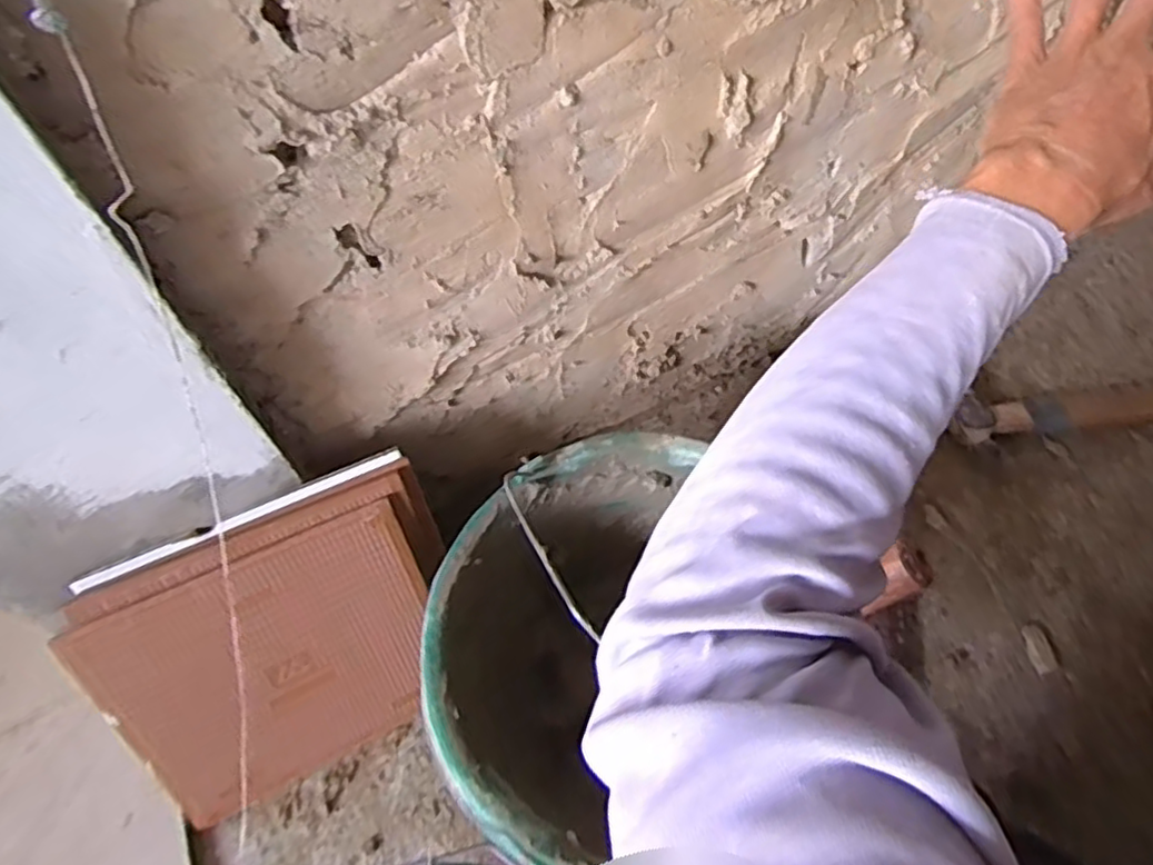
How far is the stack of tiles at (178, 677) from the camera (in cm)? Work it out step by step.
Edge pixels: (81, 690), (440, 537)
Physical size ≈ 27.8 cm
Size in the image = √((440 − 81)² + (690 − 537)²) = 390 px
Focal length ≈ 720 px
Depth = focal length × physical size / size in the image = 720 × 27.8 / 390 = 51.3 cm
